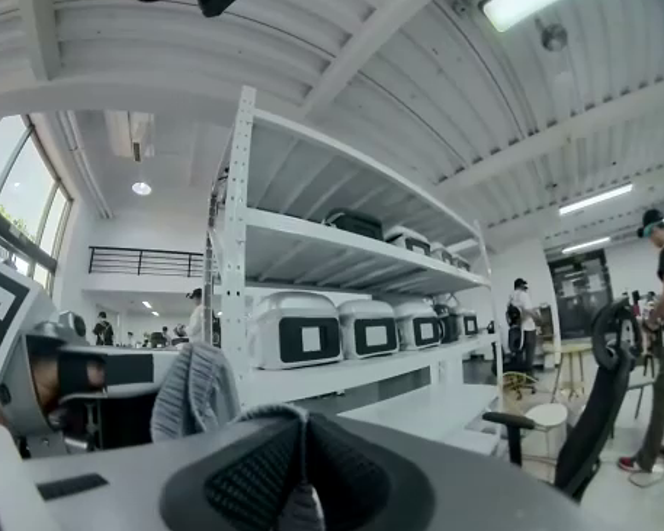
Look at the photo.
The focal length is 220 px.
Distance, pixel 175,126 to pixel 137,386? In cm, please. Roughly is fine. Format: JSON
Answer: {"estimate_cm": 521}
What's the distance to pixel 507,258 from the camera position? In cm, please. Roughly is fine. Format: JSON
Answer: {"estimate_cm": 431}
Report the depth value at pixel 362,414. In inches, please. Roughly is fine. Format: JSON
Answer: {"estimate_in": 44}
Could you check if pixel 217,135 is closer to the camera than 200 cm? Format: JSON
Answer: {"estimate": false}
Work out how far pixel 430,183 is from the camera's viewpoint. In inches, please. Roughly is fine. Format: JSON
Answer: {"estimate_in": 110}
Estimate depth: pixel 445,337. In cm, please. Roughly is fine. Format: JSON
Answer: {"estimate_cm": 121}
